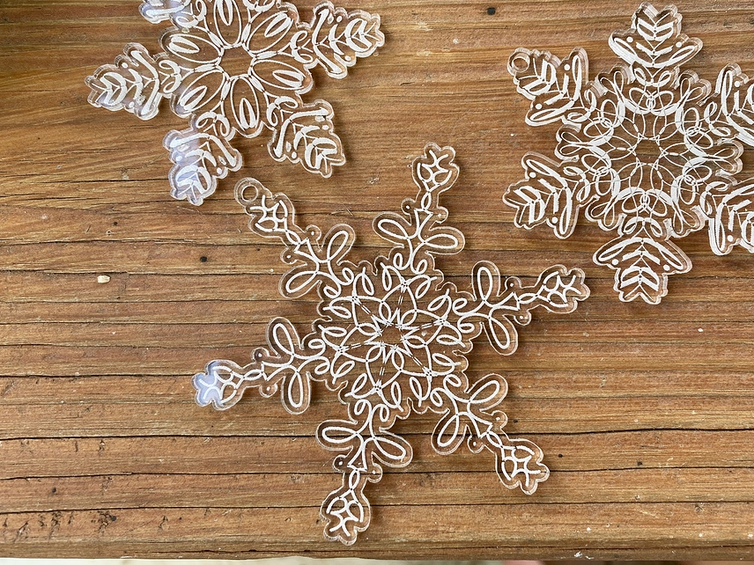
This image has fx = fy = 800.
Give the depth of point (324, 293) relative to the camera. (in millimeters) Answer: 178mm
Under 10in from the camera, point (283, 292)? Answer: yes
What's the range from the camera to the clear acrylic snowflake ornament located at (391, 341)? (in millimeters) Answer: 178mm
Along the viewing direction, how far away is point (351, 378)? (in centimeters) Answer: 17.7cm
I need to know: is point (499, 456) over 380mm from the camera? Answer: no
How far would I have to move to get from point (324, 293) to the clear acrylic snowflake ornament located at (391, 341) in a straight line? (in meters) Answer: 0.018m
